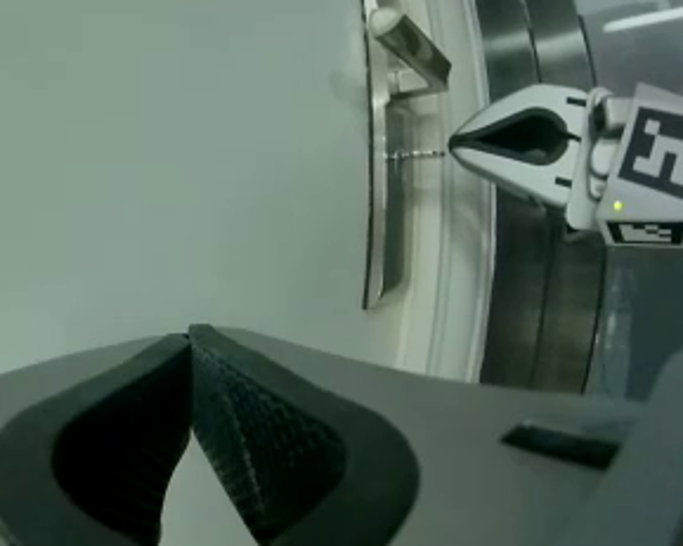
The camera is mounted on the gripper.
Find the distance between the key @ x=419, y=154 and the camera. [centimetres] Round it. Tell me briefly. Around 37 cm.
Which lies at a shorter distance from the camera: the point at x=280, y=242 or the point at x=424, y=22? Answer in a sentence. The point at x=280, y=242 is nearer the lens.
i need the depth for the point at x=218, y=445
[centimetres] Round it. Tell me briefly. 10 cm, roughly.
